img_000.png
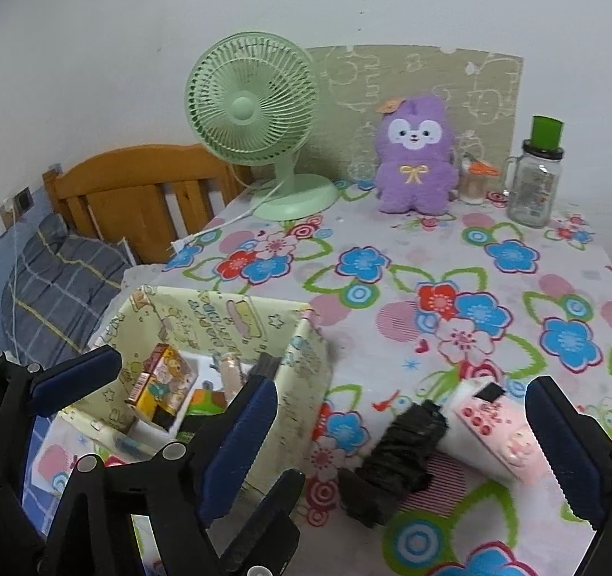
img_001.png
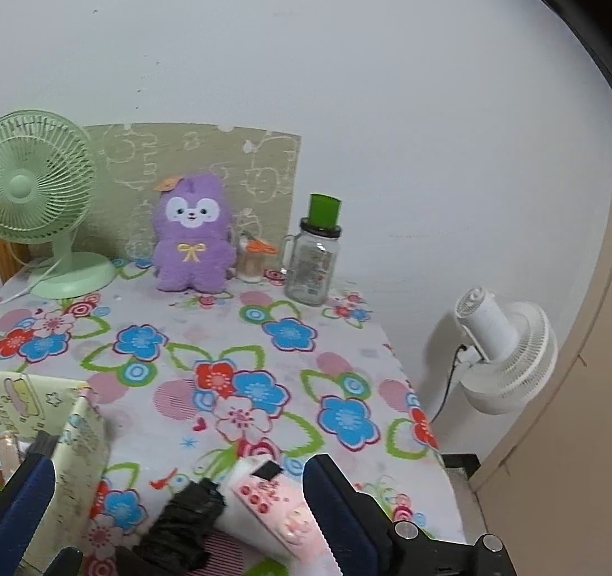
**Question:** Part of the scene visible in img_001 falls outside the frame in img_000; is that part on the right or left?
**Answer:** Right.

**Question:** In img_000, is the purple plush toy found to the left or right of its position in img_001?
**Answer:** Right.

